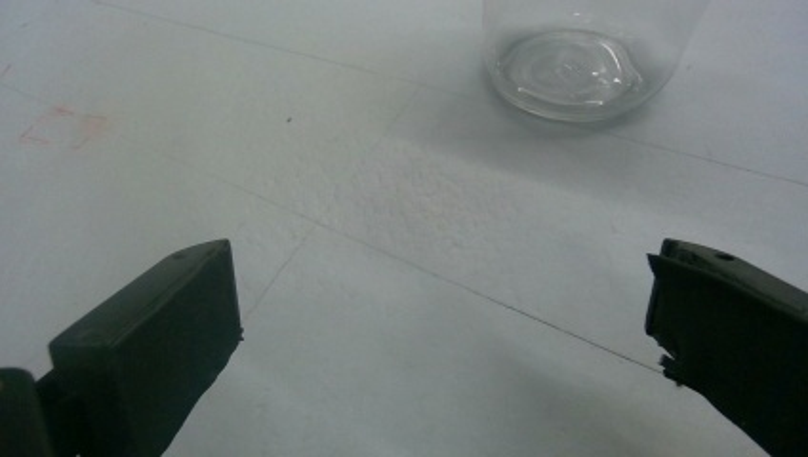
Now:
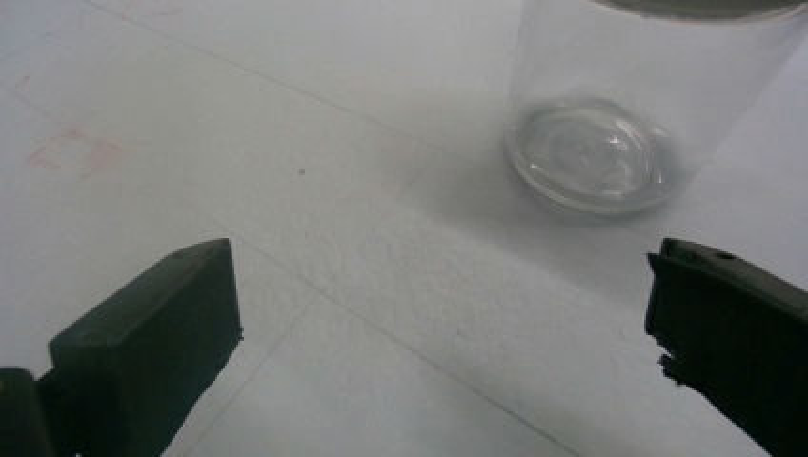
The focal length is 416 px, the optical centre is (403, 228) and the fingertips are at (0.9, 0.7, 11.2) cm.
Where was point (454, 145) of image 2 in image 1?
[436, 80]
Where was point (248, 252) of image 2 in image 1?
[243, 195]
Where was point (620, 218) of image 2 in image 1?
[603, 126]
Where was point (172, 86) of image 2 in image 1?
[154, 58]
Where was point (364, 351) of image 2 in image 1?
[364, 269]
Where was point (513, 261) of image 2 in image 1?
[503, 175]
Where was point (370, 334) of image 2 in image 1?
[369, 254]
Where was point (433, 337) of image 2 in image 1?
[430, 250]
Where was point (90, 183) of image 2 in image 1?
[82, 153]
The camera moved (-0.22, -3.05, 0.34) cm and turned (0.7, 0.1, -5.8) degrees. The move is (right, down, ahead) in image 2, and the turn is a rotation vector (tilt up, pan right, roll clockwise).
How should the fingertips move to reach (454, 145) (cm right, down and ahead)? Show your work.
In image 1: (436, 80)
Lens distortion: small
Corrected for the turn = (436, 80) rotated by (-0.7, -0.1, 5.8) degrees = (450, 90)
Shift in y = 90 - 145 = -55 px
Pixels from centre = 90 - 228 = -138 px
Depth = (focal length * move down - pixels from centre * move ahead) / shift = (416 * (-3.05) - (-138) * 0.34) / (-55) = (-1268.8 - (-46.92)) / (-55) = -1221.88 / (-55) = 22.2 cm
Right of the camera = (x - centre x) * depth / focal length = (454 - 403) * 22.2 / 416 = 2.7 cm
Down from the camera = (y - centre y) * depth / focal length = (145 - 228) * 22.2 / 416 = -4.4 cm
From the fingertips = (right, down, depth) - fingertips = (2.7, -4.4, 22.2) - (0.9, 0.7, 11.2) = (1.8, -5.1, 11.0) cm
Between the fingers? no
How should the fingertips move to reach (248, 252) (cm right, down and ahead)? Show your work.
In image 1: (243, 195)
Lens distortion: small
Corrected for the turn = (243, 195) rotated by (-0.7, -0.1, 5.8) degrees = (246, 184)
Shift in y = 184 - 252 = -68 px
Pixels from centre = 184 - 228 = -44 px
Depth = (focal length * move down - pixels from centre * move ahead) / shift = (416 * (-3.05) - (-44) * 0.34) / (-68) = (-1268.8 - (-14.96)) / (-68) = -1253.84 / (-68) = 18.4 cm
Right of the camera = (x - centre x) * depth / focal length = (248 - 403) * 18.4 / 416 = -6.9 cm
Down from the camera = (y - centre y) * depth / focal length = (252 - 228) * 18.4 / 416 = 1.1 cm
From the fingertips = (right, down, depth) - fingertips = (-6.9, 1.1, 18.4) - (0.9, 0.7, 11.2) = (-7.8, 0.4, 7.2) cm
Between the fingers? no
